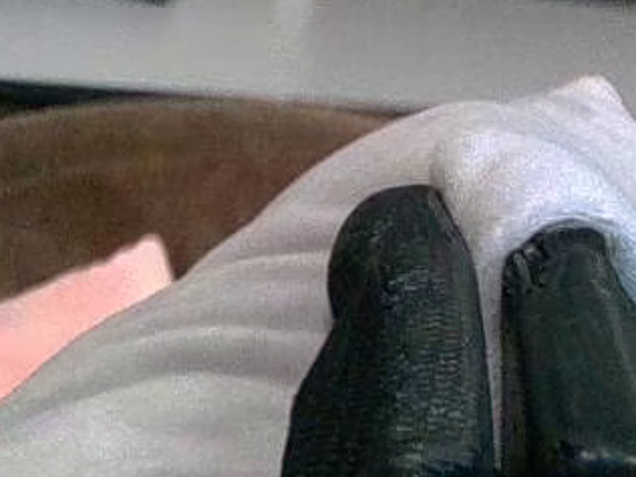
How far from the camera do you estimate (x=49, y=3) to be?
2.946 ft

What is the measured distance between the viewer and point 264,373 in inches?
4.19

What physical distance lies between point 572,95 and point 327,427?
0.292 feet

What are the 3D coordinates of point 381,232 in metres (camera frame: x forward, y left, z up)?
(0.078, -0.006, 0.001)

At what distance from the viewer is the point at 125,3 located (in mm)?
942

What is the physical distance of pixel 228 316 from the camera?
11.7 cm

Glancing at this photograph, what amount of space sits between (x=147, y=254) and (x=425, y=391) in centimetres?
50.1

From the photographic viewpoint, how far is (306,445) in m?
0.066

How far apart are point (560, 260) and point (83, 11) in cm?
89.1

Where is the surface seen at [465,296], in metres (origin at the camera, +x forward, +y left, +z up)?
(0.071, -0.013, -0.005)

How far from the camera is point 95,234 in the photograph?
57.5 cm

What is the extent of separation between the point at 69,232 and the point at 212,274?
461mm

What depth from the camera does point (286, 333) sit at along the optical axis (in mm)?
107

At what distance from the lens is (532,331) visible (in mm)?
67

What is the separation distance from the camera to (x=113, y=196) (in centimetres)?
58.8

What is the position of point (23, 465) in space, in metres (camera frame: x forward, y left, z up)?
(0.102, 0.034, -0.026)
